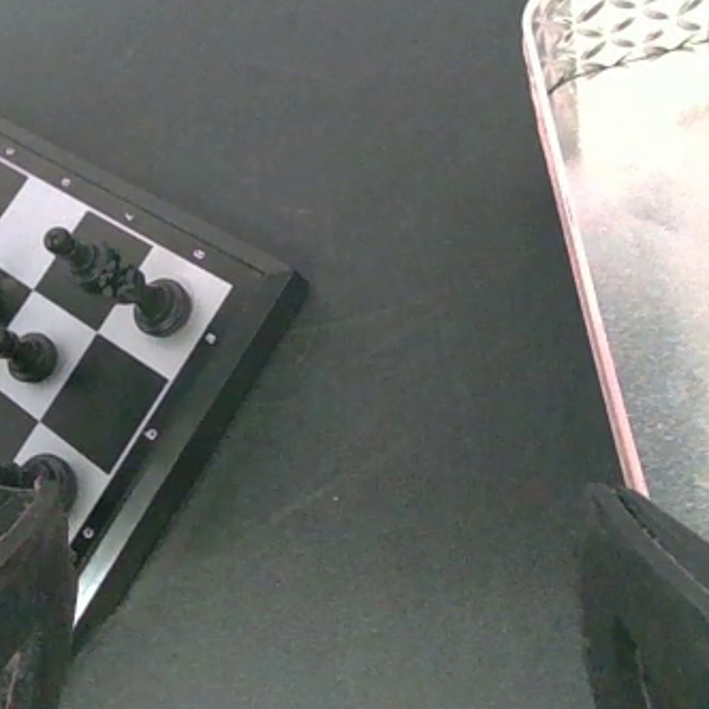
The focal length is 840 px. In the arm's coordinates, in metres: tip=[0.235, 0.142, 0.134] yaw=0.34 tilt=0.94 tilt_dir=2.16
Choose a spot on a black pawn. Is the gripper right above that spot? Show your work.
Black pawn: at (30, 353)
Going straight down, the gripper lands at: (490, 598)
Offset right in the picture: about -0.125 m
Offset up in the picture: about 0.069 m
Picture right, in the arm's axes = (cos(yaw), sin(yaw)) = (cos(0.34), sin(0.34)) = (0.943, 0.333)
Picture up, in the arm's axes = (-sin(yaw), cos(yaw)) = (-0.333, 0.943)
Move = offset right * picture right + offset up * picture up = -0.125 * (0.943, 0.333) + 0.069 * (-0.333, 0.943) = (-0.141, 0.023) m
New position = tip + move = (0.235, 0.142) + (-0.141, 0.023) = (0.094, 0.165) m
Length of the move = sqrt((-0.141)^2 + 0.023^2) = 0.143 m
Lined up (within 0.02 m)? 0.143 >= 0.02, so no
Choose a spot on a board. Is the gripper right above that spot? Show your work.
Board: at (133, 406)
Going straight down, the gripper lands at: (490, 598)
Offset right in the picture: about -0.095 m
Offset up in the picture: about 0.053 m
Picture right, in the arm's axes = (cos(yaw), sin(yaw)) = (cos(0.34), sin(0.34)) = (0.943, 0.333)
Picture up, in the arm's axes = (-sin(yaw), cos(yaw)) = (-0.333, 0.943)
Move = offset right * picture right + offset up * picture up = -0.095 * (0.943, 0.333) + 0.053 * (-0.333, 0.943) = (-0.107, 0.018) m
New position = tip + move = (0.235, 0.142) + (-0.107, 0.018) = (0.128, 0.160) m
Length of the move = sqrt((-0.107)^2 + 0.018^2) = 0.109 m
Lined up (within 0.02 m)? 0.109 >= 0.02, so no
